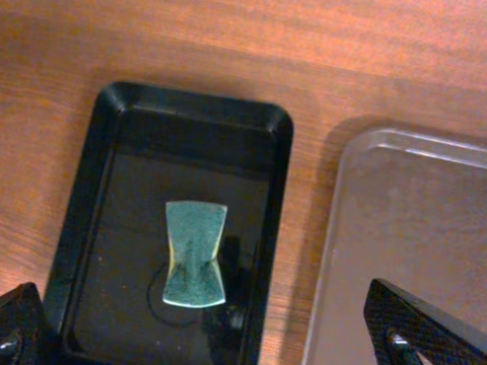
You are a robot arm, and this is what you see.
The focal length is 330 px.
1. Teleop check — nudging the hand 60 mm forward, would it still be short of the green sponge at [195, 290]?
Yes.
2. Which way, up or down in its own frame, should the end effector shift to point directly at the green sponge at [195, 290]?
Down.
